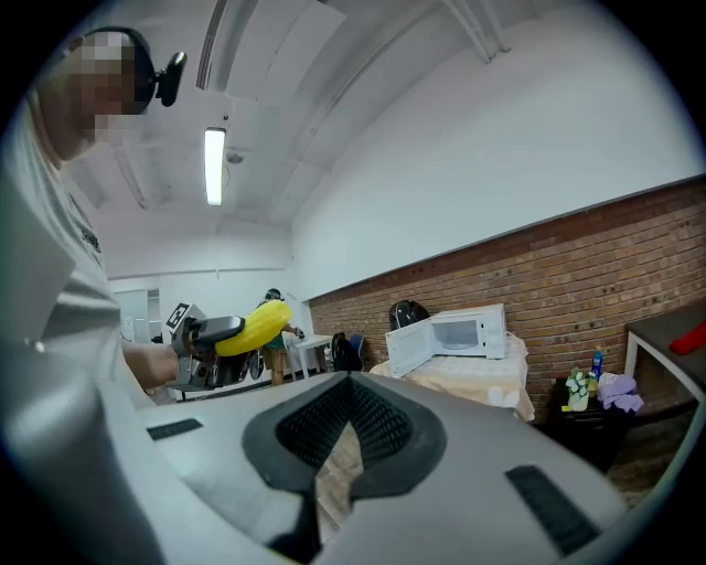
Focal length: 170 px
- So how far away from us is the spot at (213, 196) in this picture? Tell me briefly.
- That's 5.0ft.
- The spot at (354, 329) or the spot at (417, 172), farther from camera? Tell me briefly.
- The more distant is the spot at (354, 329).
- In this picture, how far from the camera is the spot at (206, 301)? Tell me briefly.
- Maybe 6.5ft.
- Any idea how far the spot at (417, 172) is from the spot at (267, 268)? Tell me briefly.
- 8.5ft
- The spot at (267, 268) and the spot at (412, 307): which one is nearer to the camera? Tell me briefly.
- the spot at (412, 307)
